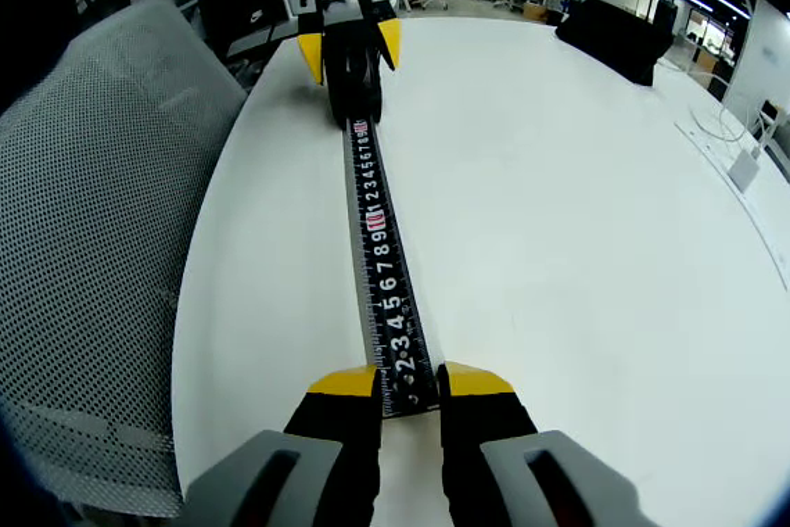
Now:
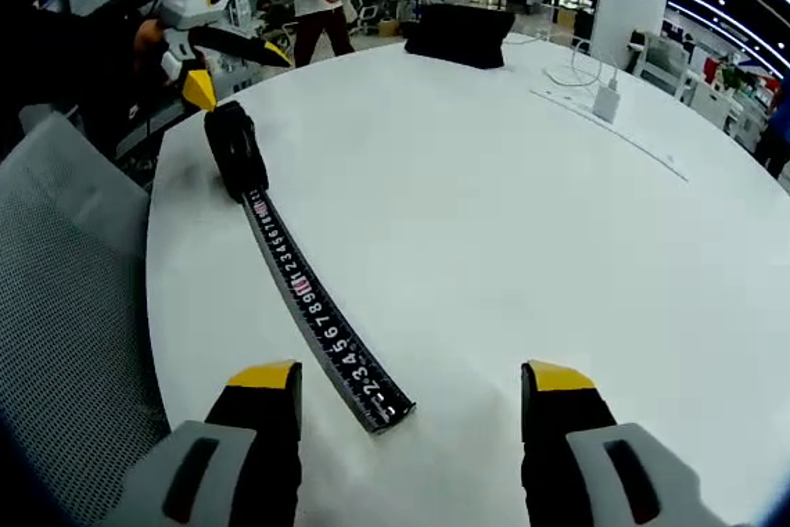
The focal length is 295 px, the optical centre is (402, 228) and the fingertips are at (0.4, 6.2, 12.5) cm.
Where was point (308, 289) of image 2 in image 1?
[381, 226]
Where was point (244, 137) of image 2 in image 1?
[366, 60]
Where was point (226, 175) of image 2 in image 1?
[334, 93]
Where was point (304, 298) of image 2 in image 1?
[373, 236]
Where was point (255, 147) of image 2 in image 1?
[376, 76]
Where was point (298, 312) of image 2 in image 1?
[360, 250]
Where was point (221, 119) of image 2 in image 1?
[343, 34]
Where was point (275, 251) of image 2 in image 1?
[360, 175]
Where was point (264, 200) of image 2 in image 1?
[367, 121]
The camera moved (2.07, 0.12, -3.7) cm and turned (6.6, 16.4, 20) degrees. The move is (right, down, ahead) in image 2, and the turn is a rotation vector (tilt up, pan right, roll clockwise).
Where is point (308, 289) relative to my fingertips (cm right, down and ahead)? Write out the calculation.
In image 1: (381, 226)
Lens distortion: too large to triangulate
Depth by eye: about 17.5 cm
Right of the camera: about -5.9 cm
Down from the camera: about 3.8 cm
Offset = (right, down, depth) - fingertips = (-5.9, 3.8, 17.5) - (0.4, 6.2, 12.5) = (-6.3, -2.4, 5.0) cm
Between the fingers? no
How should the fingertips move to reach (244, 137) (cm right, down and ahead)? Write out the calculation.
In image 1: (366, 60)
Lens distortion: too large to triangulate
Depth by eye: about 23.1 cm
Right of the camera: about -14.3 cm
Down from the camera: about -8.2 cm
Offset = (right, down, depth) - fingertips = (-14.3, -8.2, 23.1) - (0.4, 6.2, 12.5) = (-14.7, -14.4, 10.6) cm
Between the fingers? no
